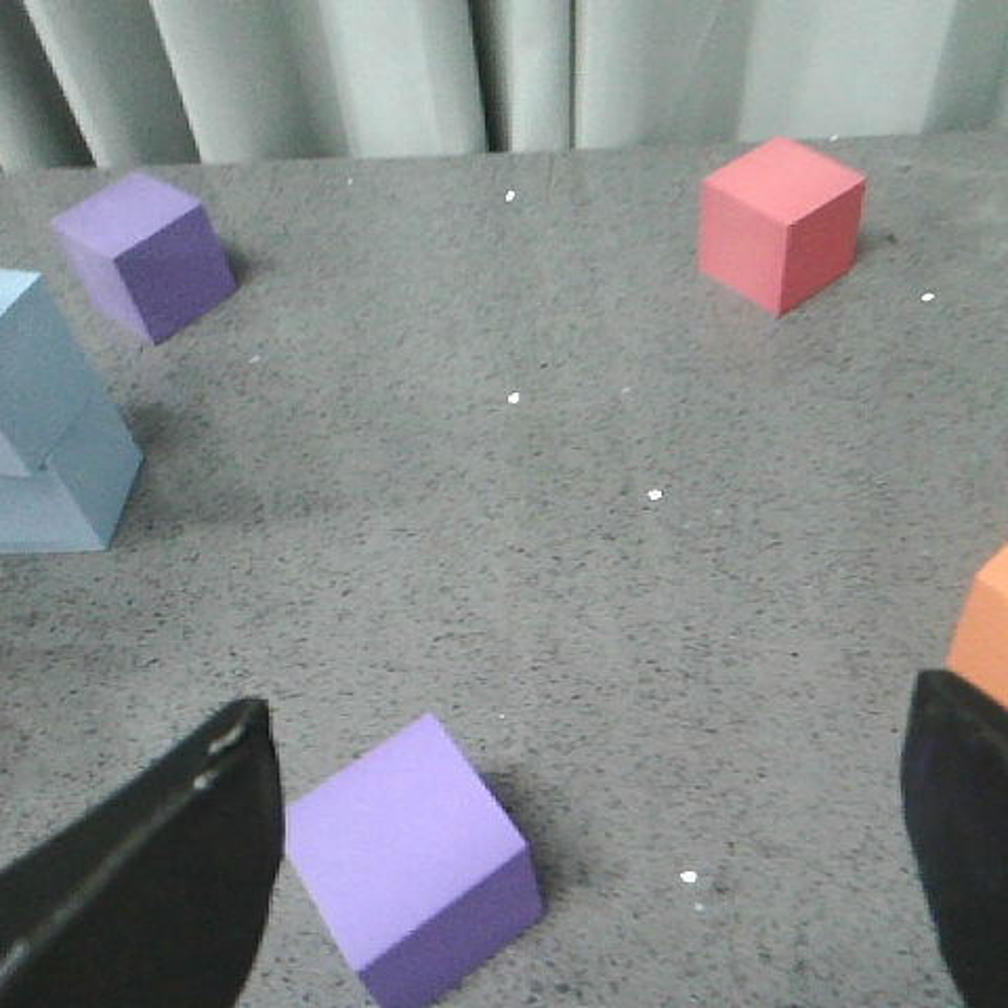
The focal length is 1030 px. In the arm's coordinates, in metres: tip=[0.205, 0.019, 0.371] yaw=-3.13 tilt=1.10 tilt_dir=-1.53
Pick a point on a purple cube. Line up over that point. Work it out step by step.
Purple cube: at (414, 857)
Going straight down, the gripper lands: below the image
Offset right in the image ≈ -0.073 m
Offset up in the image ≈ 0.074 m
Image right, in the arm's axes = (cos(yaw), sin(yaw)) = (cos(-3.13), sin(-3.13)) = (-1.000, -0.012)
Image up, in the arm's axes = (-sin(yaw), cos(yaw)) = (0.012, -1.000)
Move = offset right × image right + offset up × image up = -0.073 × (-1.000, -0.012) + 0.074 × (0.012, -1.000) = (0.074, -0.073) m
New position = tip + move = (0.205, 0.019) + (0.074, -0.073) = (0.279, -0.054) m
Length of the move = √(0.074² + (-0.073)²) = 0.104 m
Lined up before moving (within 0.02 m)? 0.104 ≥ 0.02, so no
